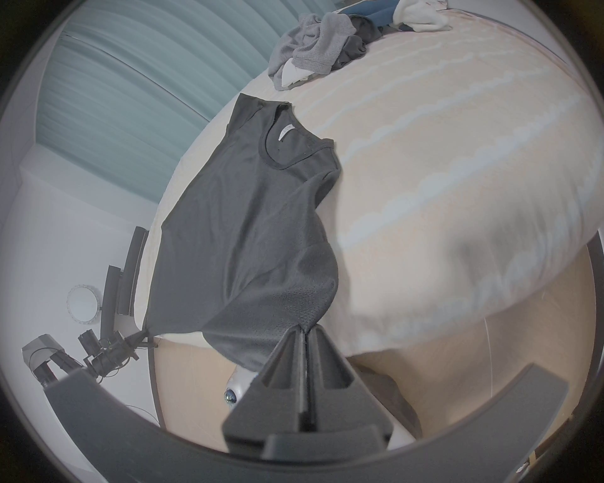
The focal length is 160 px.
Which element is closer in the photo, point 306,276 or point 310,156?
point 306,276

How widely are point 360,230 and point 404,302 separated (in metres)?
0.06

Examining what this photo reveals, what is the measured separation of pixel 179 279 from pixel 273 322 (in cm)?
26.1

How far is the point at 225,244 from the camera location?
0.20m

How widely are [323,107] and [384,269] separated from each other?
0.769 feet

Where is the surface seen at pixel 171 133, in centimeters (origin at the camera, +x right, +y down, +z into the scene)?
(-133.4, -110.4, 119.9)

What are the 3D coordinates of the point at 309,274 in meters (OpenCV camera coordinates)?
(0.005, 0.022, 0.112)

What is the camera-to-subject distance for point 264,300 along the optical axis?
128mm

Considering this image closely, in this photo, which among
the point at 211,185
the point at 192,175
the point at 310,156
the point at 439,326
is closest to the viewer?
the point at 439,326

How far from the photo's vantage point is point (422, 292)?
8.0 cm

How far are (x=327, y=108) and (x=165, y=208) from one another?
905 mm

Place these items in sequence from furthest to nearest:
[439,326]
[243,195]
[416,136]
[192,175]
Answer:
[192,175] > [243,195] > [416,136] > [439,326]

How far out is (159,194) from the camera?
184.0cm

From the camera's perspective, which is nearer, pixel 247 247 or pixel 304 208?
pixel 304 208

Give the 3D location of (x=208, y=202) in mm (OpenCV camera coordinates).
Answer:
(-176, -73, 280)

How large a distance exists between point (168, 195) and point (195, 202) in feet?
2.51

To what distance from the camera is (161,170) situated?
1.54m

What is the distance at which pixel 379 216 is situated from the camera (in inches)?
4.21

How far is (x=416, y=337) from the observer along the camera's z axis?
80 millimetres

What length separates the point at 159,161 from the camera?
1.42 metres

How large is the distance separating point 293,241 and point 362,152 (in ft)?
0.34

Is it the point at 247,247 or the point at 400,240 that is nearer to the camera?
the point at 400,240

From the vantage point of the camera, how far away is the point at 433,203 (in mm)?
87
